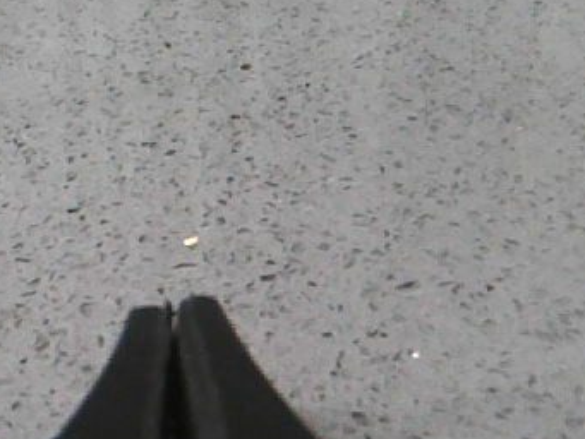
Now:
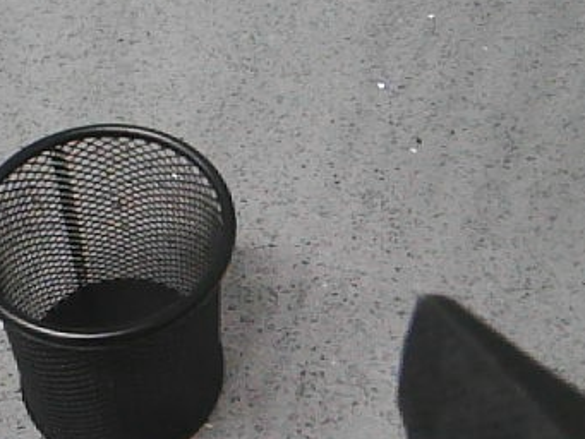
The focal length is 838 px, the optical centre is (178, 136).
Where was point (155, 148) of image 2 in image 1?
out of view
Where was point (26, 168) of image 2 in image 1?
out of view
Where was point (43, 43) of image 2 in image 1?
out of view
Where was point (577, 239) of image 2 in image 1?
out of view
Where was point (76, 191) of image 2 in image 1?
out of view
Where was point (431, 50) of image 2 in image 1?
out of view
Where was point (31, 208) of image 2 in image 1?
out of view
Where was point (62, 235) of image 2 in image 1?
out of view
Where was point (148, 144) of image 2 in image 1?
out of view
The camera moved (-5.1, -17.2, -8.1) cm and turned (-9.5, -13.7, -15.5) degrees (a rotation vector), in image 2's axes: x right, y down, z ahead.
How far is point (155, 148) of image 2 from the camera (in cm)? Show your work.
Match in image 1: out of view, so can't triangulate
Depth: about 30.3 cm
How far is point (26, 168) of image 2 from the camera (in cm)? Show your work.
Match in image 1: out of view, so can't triangulate
Depth: about 29.7 cm
